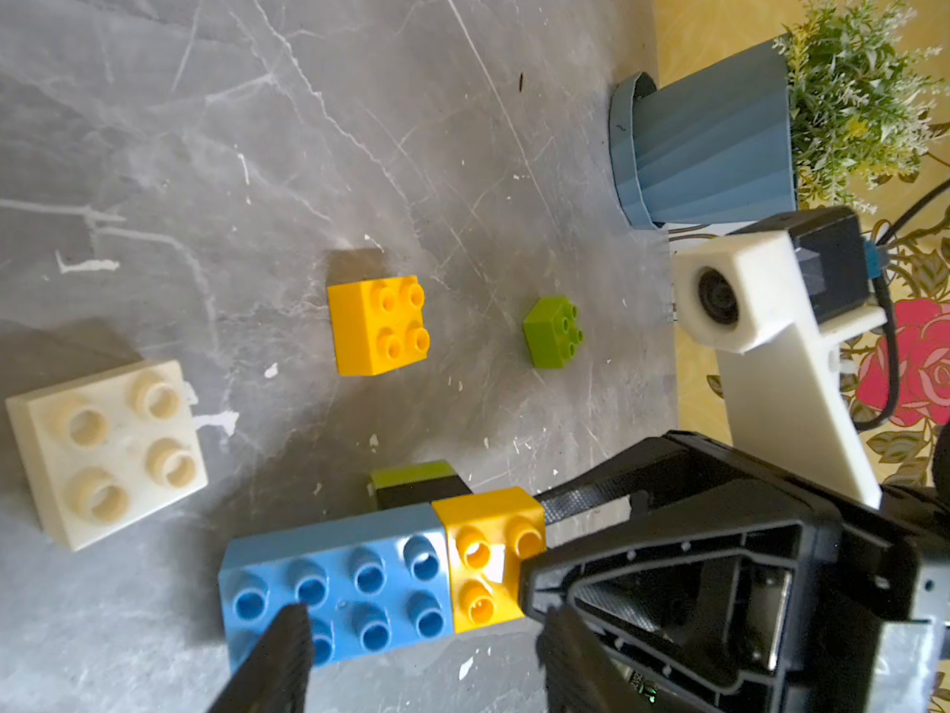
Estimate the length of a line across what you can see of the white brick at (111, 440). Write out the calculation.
True size ≈ 3.2 cm
Edge pixels: (93, 375), (135, 521)
Apparent size = √((135 − 93)² + (521 − 375)²) = 152 px
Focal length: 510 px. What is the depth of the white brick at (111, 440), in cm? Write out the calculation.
Depth = focal length × true size ÷ apparent size = 510 × 3.2 ÷ 152 = 10.7 cm
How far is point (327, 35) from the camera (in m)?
0.193
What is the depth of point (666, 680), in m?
0.149
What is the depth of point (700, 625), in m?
0.154
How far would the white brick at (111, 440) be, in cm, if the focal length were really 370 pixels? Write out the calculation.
Depth = focal length × true size ÷ apparent size = 370 × 3.2 ÷ 152 = 7.8 cm
